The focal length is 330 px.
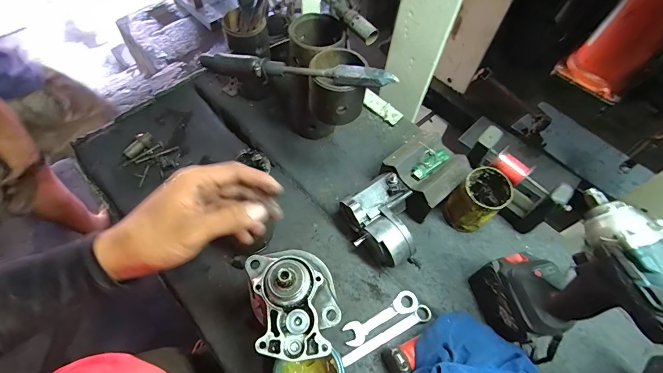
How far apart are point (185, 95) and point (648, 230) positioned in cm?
81.7

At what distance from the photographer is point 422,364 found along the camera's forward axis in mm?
462

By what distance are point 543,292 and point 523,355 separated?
9.6 cm

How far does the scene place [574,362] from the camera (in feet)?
1.733

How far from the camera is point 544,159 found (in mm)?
904

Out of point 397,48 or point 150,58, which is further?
point 150,58

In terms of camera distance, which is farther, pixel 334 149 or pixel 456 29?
pixel 456 29

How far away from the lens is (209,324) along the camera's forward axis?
0.543 m

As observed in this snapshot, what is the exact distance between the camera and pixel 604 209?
1.094 feet

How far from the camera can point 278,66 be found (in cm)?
47.7

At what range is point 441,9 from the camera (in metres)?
0.662

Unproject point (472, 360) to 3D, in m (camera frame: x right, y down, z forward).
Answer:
(0.193, 0.240, 0.457)

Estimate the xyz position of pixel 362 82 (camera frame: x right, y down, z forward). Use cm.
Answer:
(4.2, -14.3, 46.0)

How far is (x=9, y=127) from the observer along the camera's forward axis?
0.641m

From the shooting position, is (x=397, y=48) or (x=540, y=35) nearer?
(x=397, y=48)

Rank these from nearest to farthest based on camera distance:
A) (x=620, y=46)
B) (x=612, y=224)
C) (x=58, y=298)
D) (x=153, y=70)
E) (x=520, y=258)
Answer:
(x=58, y=298)
(x=612, y=224)
(x=520, y=258)
(x=620, y=46)
(x=153, y=70)

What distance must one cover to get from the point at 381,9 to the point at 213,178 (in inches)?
85.20

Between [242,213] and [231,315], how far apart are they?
0.327 metres

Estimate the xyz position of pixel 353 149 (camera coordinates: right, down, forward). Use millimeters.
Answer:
(46, -79, 703)

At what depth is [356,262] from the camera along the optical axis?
0.583 metres

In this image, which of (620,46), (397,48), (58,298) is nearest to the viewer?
(58,298)

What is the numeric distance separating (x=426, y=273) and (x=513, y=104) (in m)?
1.597

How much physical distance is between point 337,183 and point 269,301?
0.321 metres
